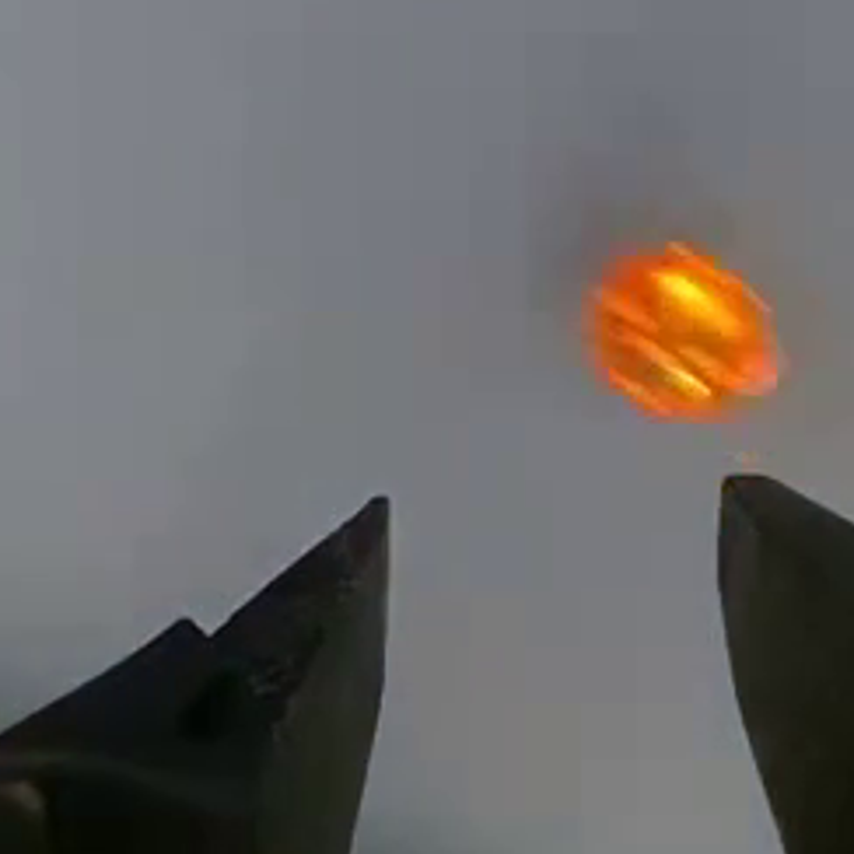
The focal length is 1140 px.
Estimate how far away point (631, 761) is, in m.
0.200
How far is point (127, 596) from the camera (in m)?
0.189
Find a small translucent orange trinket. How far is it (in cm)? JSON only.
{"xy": [687, 362], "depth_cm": 15.3}
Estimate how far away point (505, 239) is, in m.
0.162
